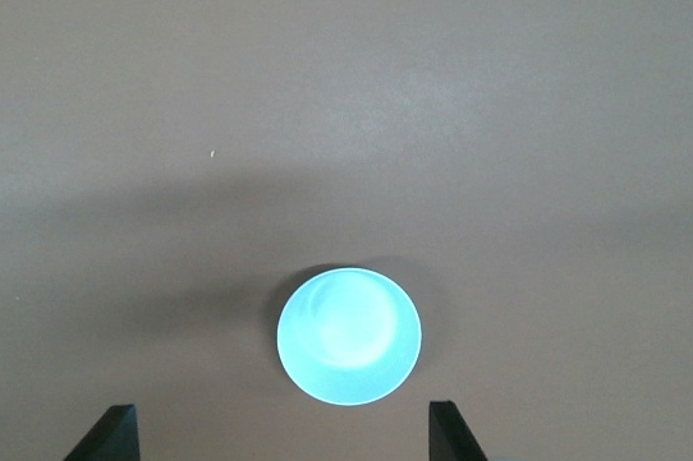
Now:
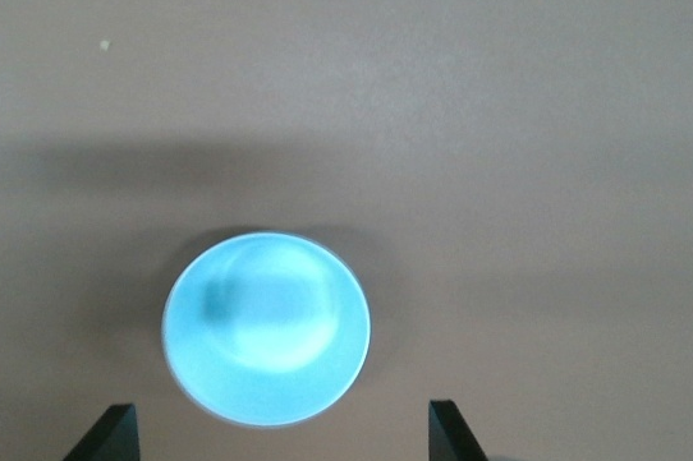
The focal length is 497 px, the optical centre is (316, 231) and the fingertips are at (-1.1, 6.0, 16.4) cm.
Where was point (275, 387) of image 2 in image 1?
[355, 377]
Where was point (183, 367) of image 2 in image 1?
[291, 367]
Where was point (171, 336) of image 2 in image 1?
[282, 347]
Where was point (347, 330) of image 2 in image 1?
[404, 336]
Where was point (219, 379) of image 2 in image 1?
[315, 374]
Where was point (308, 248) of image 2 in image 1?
[371, 276]
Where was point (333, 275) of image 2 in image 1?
[390, 295]
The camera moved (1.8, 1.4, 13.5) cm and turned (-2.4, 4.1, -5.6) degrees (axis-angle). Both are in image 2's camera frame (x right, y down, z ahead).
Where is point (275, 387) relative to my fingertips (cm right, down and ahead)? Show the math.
In image 1: (355, 377)
Lens distortion: small
Corrected for the turn = (355, 377) rotated by (2.4, -4.1, 5.6) degrees = (306, 356)
Shift in x = 306 - 275 = 31 px
Pixels from centre = 306 - 316 = -10 px
Depth = (focal length * move right - pixels from centre * move ahead) / shift = (497 * 1.8 - (-10) * 13.5) / 31 = (894.6 - (-135)) / 31 = 1029.6 / 31 = 33.2 cm
Right of the camera = (x - centre x) * depth / focal length = (275 - 316) * 33.2 / 497 = -2.7 cm
Down from the camera = (y - centre y) * depth / focal length = (387 - 231) * 33.2 / 497 = 10.4 cm
Offset = (right, down, depth) - fingertips = (-2.7, 10.4, 33.2) - (-1.1, 6.0, 16.4) = (-1.6, 4.4, 16.8) cm
Between the fingers? no
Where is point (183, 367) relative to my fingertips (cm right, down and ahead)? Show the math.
In image 1: (291, 367)
Lens distortion: small
Corrected for the turn = (291, 367) rotated by (2.4, -4.1, 5.6) degrees = (244, 341)
Shift in x = 244 - 183 = 61 px
Pixels from centre = 244 - 316 = -72 px
Depth = (focal length * move right - pixels from centre * move ahead) / shift = (497 * 1.8 - (-72) * 13.5) / 61 = (894.6 - (-972)) / 61 = 1866.6 / 61 = 30.6 cm
Right of the camera = (x - centre x) * depth / focal length = (183 - 316) * 30.6 / 497 = -8.2 cm
Down from the camera = (y - centre y) * depth / focal length = (367 - 231) * 30.6 / 497 = 8.4 cm
Offset = (right, down, depth) - fingertips = (-8.2, 8.4, 30.6) - (-1.1, 6.0, 16.4) = (-7.1, 2.4, 14.2) cm
Between the fingers? no
